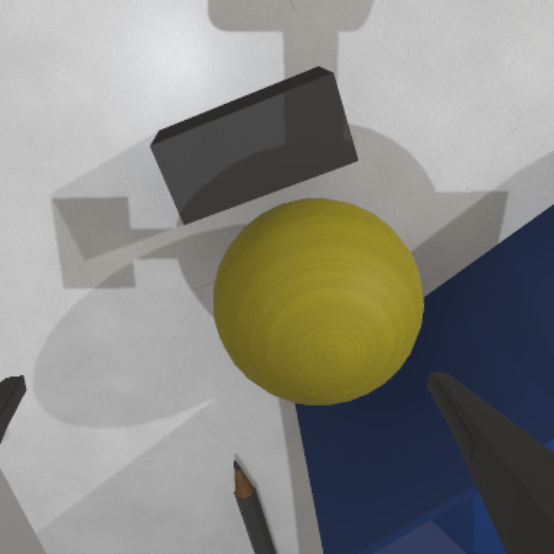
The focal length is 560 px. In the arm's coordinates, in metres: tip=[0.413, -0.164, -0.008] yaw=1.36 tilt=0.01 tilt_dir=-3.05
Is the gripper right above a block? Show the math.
Block: pixel (256, 144)
Where the gripper would land: (224, 287)
Offset right in the picture ≈ 0.010 m
Offset up in the picture ≈ 0.040 m
Picture right, in the arm's axes = (cos(yaw), sin(yaw)) = (cos(1.36), sin(1.36)) = (0.209, 0.978)
Picture up, in the arm's axes = (-sin(yaw), cos(yaw)) = (-0.978, 0.209)
Move = offset right × picture right + offset up × picture up = 0.010 × (0.209, 0.978) + 0.040 × (-0.978, 0.209) = (-0.037, 0.018) m
Target = tip + move = (0.413, -0.164) + (-0.037, 0.018) = (0.376, -0.146) m
Distance to move = √((-0.037)² + 0.018²) = 0.041 m
Lined up (within 0.02 m)? 0.041 ≥ 0.02, so no
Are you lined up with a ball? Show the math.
Ball: pixel (318, 302)
Where the gripper would land: (224, 287)
Offset right in the picture ≈ 0.025 m
Offset up in the picture ≈ 0.004 m
Picture right, in the arm's axes = (cos(yaw), sin(yaw)) = (cos(1.36), sin(1.36)) = (0.209, 0.978)
Picture up, in the arm's axes = (-sin(yaw), cos(yaw)) = (-0.978, 0.209)
Move = offset right × picture right + offset up × picture up = 0.025 × (0.209, 0.978) + 0.004 × (-0.978, 0.209) = (0.001, 0.025) m
Target = tip + move = (0.413, -0.164) + (0.001, 0.025) = (0.414, -0.139) m
Distance to move = √(0.001² + 0.025²) = 0.025 m
Lined up (within 0.02 m)? 0.025 ≥ 0.02, so no
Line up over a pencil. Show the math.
Pencil: pixel (251, 512)
Where the gripper would land: (224, 287)
Offset right in the picture ≈ 0.010 m
Offset up in the picture ≈ -0.130 m
Picture right, in the arm's axes = (cos(yaw), sin(yaw)) = (cos(1.36), sin(1.36)) = (0.209, 0.978)
Picture up, in the arm's axes = (-sin(yaw), cos(yaw)) = (-0.978, 0.209)
Move = offset right × picture right + offset up × picture up = 0.010 × (0.209, 0.978) + (-0.130) × (-0.978, 0.209) = (0.129, -0.017) m
Target = tip + move = (0.413, -0.164) + (0.129, -0.017) = (0.542, -0.181) m
Distance to move = √(0.129² + (-0.017)²) = 0.130 m
Already lined up (within 0.02 m)? 0.130 ≥ 0.02, so no
